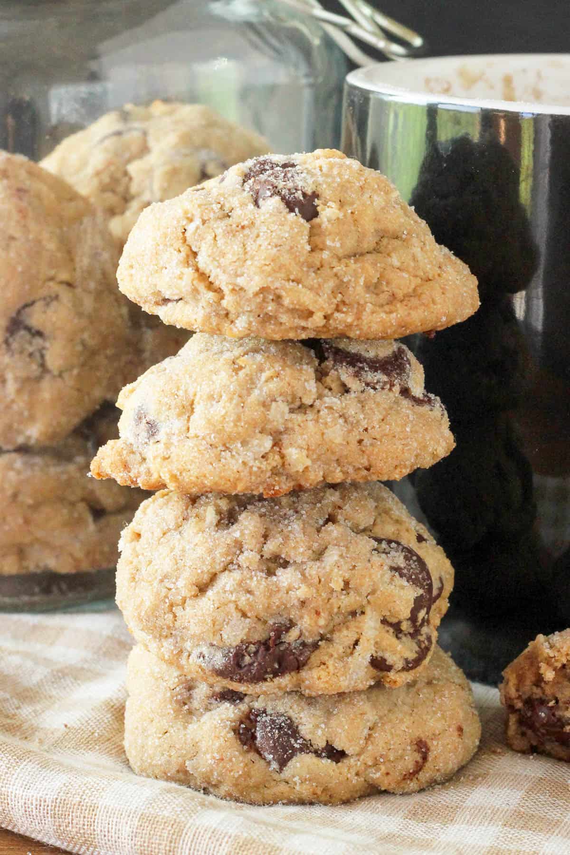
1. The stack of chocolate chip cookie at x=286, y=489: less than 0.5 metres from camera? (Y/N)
Y
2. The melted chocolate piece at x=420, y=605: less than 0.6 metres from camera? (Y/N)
Y
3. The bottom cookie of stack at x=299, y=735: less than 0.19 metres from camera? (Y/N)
N
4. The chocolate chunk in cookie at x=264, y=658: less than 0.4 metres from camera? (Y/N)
Y
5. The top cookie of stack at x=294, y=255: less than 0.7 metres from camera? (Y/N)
Y
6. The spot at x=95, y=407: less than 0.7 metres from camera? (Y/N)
Y
